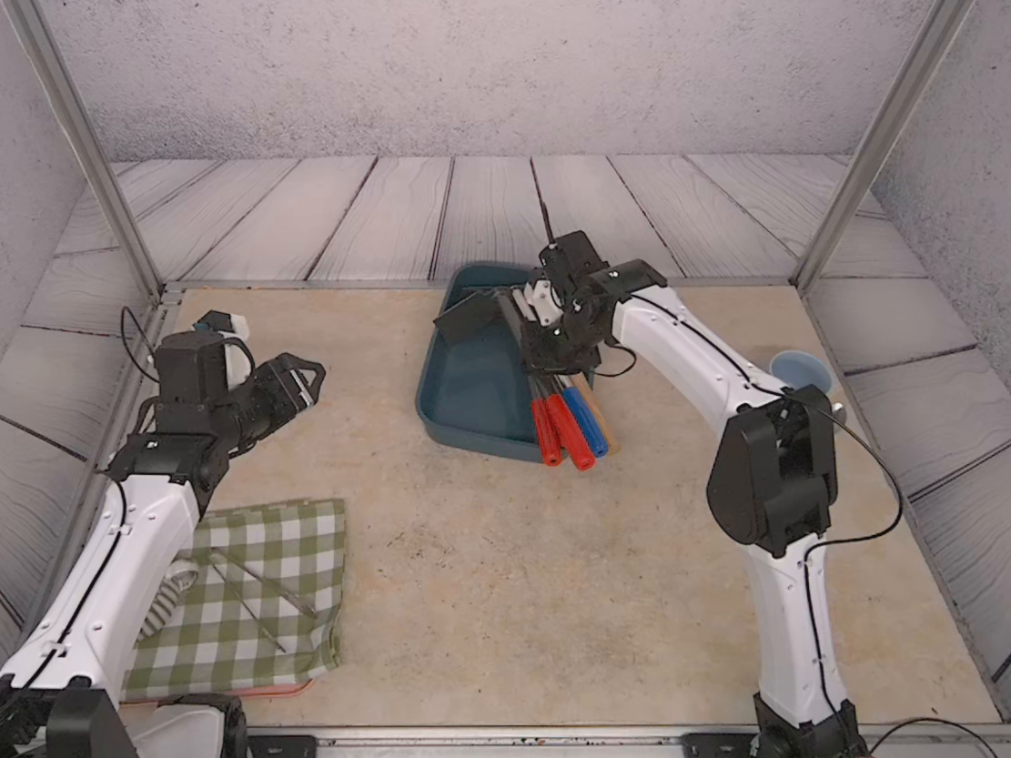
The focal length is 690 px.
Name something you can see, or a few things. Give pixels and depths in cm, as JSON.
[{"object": "green white checkered cloth", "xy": [262, 613], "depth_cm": 85.9}]
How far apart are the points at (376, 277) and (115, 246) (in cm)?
44.5
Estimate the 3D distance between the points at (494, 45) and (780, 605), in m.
0.76
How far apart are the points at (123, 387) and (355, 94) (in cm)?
62.0
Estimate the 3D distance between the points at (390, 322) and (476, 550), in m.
0.43
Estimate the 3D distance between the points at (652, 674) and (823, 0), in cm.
88.1
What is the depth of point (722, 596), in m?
0.88
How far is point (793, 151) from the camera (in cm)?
107.5
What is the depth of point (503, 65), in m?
0.97
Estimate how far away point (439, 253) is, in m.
1.22
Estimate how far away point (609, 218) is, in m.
1.17
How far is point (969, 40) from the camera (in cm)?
87.6
